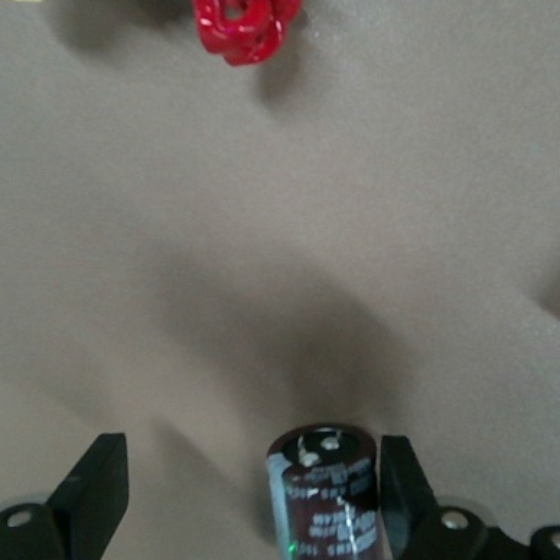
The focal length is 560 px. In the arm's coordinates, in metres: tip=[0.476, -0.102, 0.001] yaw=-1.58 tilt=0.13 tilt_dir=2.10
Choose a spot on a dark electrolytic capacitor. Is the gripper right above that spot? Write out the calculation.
Dark electrolytic capacitor: pixel (328, 513)
Where the gripper would land: (258, 457)
Error right in the image ≈ 0.023 m
Error up in the image ≈ 0.003 m
Image right, in the arm's axes = (cos(yaw), sin(yaw)) = (cos(-1.58), sin(-1.58)) = (-0.009, -1.000)
Image up, in the arm's axes = (-sin(yaw), cos(yaw)) = (1.000, -0.009)
Move = error right · image right + error up · image up = 0.023 · (-0.009, -1.000) + 0.003 · (1.000, -0.009) = (0.003, -0.023) m
New position = tip + move = (0.476, -0.102) + (0.003, -0.023) = (0.479, -0.125) m
Length of the move = √(0.003² + (-0.023)²) = 0.023 m
Lined up (within 0.02 m)? 0.023 ≥ 0.02, so no
